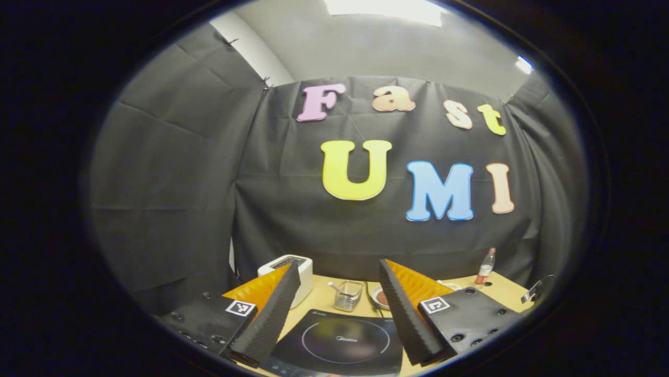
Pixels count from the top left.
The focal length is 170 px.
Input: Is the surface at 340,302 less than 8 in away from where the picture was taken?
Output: no
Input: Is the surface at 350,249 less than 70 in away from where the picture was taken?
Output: yes
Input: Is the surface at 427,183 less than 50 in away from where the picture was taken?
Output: yes
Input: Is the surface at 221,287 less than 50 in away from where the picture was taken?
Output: yes
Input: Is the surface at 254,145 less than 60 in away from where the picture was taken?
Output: yes
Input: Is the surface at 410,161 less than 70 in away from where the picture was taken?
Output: yes
